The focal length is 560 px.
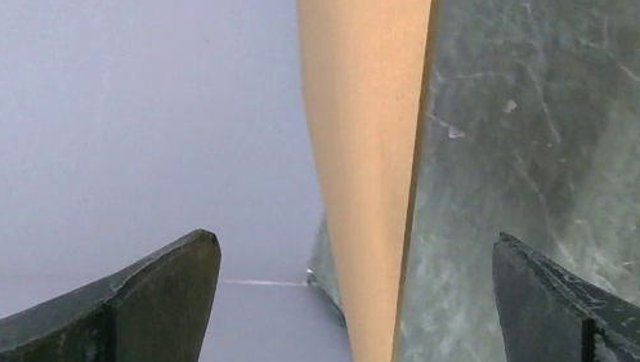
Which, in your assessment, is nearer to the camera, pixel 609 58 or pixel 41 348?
pixel 41 348

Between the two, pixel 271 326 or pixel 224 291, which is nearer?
pixel 271 326

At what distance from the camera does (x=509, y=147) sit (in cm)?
50.1

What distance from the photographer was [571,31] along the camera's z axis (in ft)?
1.483

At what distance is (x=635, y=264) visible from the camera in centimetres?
38.0

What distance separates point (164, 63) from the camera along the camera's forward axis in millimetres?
649

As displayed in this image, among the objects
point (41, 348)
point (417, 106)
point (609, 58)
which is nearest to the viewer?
point (41, 348)

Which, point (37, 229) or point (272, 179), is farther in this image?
point (272, 179)

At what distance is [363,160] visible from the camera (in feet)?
0.762

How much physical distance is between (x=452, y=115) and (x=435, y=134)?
0.032 meters

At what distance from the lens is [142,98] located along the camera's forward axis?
65.6 cm

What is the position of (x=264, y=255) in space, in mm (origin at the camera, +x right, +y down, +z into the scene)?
(-75, 105, 798)

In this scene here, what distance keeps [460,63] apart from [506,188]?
0.501 feet

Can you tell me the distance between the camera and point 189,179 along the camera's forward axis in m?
0.716

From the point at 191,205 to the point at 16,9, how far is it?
287 millimetres

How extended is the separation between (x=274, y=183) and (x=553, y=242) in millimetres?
406

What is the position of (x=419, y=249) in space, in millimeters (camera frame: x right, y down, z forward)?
(109, 74, 600)

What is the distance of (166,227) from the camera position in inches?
28.76

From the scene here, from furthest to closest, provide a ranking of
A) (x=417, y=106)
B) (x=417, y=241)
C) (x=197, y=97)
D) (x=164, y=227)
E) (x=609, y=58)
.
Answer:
(x=164, y=227) > (x=197, y=97) > (x=417, y=241) > (x=609, y=58) > (x=417, y=106)

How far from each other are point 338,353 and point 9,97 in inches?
18.10

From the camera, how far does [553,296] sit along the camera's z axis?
9.3 cm

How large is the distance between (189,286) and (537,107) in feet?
1.384

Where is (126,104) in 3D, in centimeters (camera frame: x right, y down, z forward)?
(-21.7, -8.7, 65.4)
